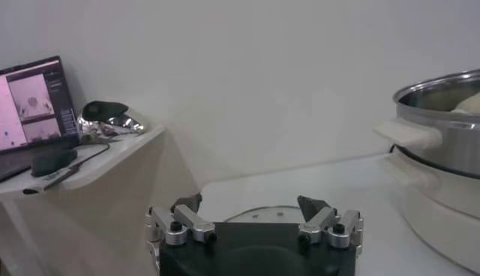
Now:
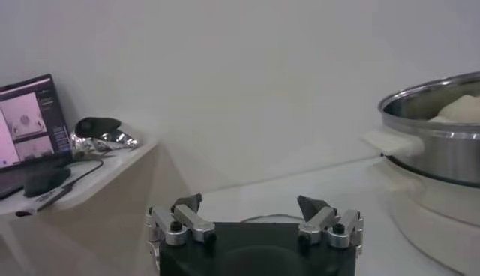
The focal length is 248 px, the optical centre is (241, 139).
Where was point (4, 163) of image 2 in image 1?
[12, 144]
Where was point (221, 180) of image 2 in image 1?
[226, 169]
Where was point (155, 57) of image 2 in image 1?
[164, 42]
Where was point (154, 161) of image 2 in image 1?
[159, 148]
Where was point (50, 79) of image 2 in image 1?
[59, 61]
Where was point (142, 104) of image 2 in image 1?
[149, 90]
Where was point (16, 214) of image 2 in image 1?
[24, 191]
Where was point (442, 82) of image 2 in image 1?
[462, 76]
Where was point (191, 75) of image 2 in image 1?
[200, 61]
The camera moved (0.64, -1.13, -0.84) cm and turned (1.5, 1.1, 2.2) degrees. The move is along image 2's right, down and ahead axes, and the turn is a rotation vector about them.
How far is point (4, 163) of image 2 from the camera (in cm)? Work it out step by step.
In image 1: (12, 144)
Lens distortion: small
With the camera's turn undone = (12, 144) rotated by (-1.5, -1.1, -2.2) degrees = (3, 160)
Parallax in y = 160 − 163 = -3 px, too small to triangulate
Depth ≈ 73.9 cm
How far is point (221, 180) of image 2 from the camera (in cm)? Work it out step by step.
In image 1: (226, 169)
Lens distortion: small
With the camera's turn undone = (226, 169) rotated by (-1.5, -1.1, -2.2) degrees = (222, 176)
Parallax in y = 176 − 180 = -4 px, too small to triangulate
Depth ≈ 75.0 cm
